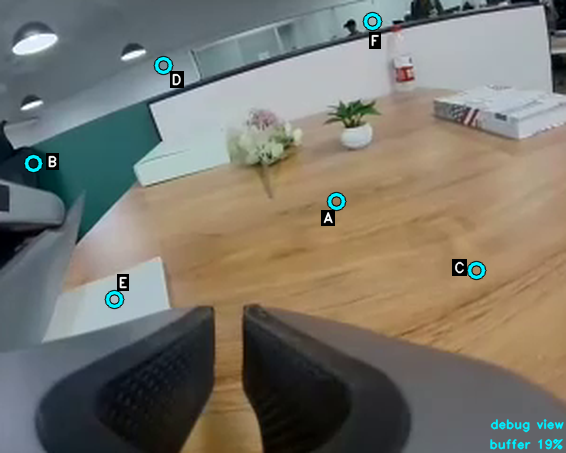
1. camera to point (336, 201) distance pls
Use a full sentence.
The estimated depth of point (336, 201) from the camera is 1.2 feet.
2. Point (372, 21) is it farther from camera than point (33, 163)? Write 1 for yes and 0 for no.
1
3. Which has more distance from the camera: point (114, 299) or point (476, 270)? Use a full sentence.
Comparing point (114, 299) and point (476, 270), the more distant object is point (114, 299).
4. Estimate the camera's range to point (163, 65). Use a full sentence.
The distance between the lens and point (163, 65) is 14.5 feet.
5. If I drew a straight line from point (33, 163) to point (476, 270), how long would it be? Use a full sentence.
The Euclidean distance from point (33, 163) to point (476, 270) measures 4.4 feet.
